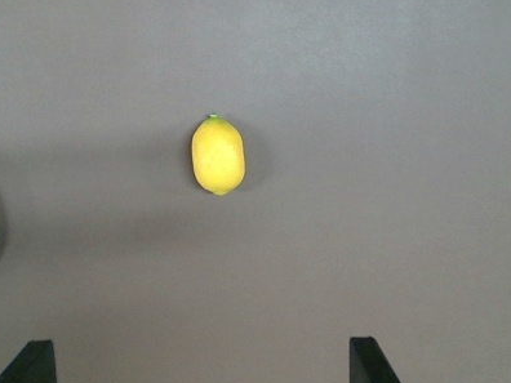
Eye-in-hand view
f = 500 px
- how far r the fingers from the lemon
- Distance is 38.9 centimetres.
